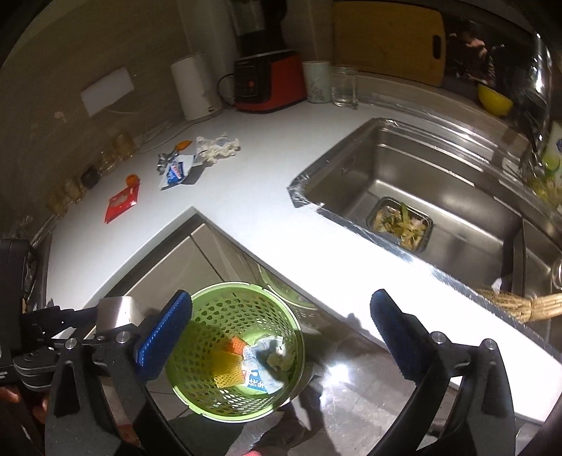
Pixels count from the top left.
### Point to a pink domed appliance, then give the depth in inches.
I can't tell, because I don't see any pink domed appliance.

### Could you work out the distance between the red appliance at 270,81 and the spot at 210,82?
9.1 in

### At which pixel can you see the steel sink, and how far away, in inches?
422,175, 18.7 in

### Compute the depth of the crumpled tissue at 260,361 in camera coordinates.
19.3 in

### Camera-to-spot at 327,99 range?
22.4 in

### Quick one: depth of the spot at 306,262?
9.3 in

